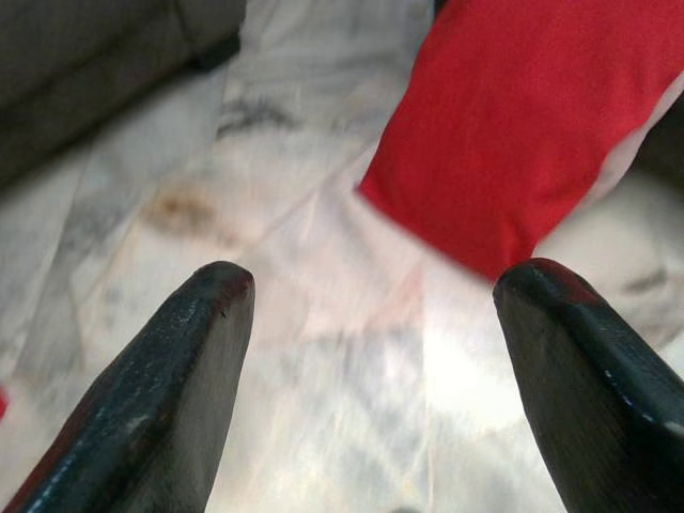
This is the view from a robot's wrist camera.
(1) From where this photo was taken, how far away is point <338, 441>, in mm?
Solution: 664 millimetres
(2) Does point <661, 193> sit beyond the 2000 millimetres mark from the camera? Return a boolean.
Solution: False
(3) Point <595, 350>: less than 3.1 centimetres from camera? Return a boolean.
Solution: False
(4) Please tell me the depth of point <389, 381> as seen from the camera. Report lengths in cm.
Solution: 70.5 centimetres
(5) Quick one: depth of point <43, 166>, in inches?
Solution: 37.4 inches
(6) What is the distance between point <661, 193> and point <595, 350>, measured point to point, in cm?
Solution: 103.3 centimetres
